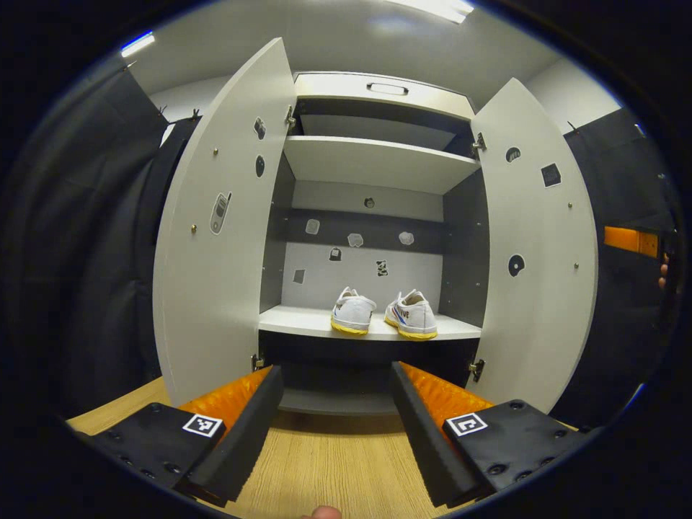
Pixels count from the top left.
**Question:** Toward the handle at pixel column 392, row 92, does the white shoe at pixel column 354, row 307 need to move up or down in the image? Answer in JSON.
**Answer:** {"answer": "up"}

**Question:** The direction from the white sneaker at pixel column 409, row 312 to the handle in the image: down or up? Answer in JSON.
**Answer:** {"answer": "up"}

**Question:** Does the white shoe span less than 0.087 m in width? Answer in JSON.
**Answer:** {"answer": true}

